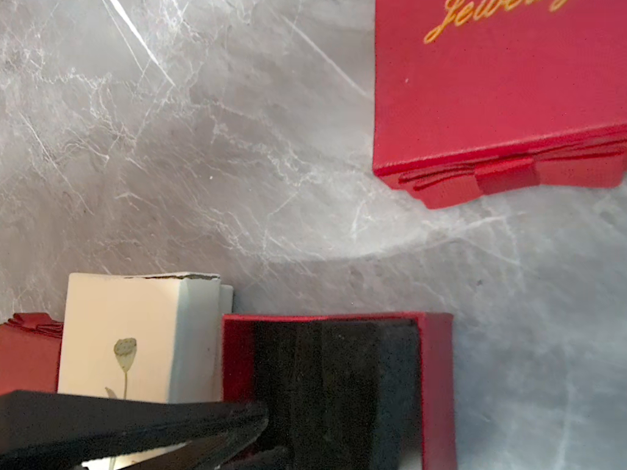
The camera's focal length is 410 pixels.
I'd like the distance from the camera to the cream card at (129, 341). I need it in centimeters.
17.7
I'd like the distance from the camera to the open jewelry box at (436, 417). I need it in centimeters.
11.9
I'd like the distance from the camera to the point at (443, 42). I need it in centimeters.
13.6
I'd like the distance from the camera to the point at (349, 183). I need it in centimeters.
17.2
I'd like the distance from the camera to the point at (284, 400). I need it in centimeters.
14.4
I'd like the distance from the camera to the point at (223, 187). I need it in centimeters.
21.2
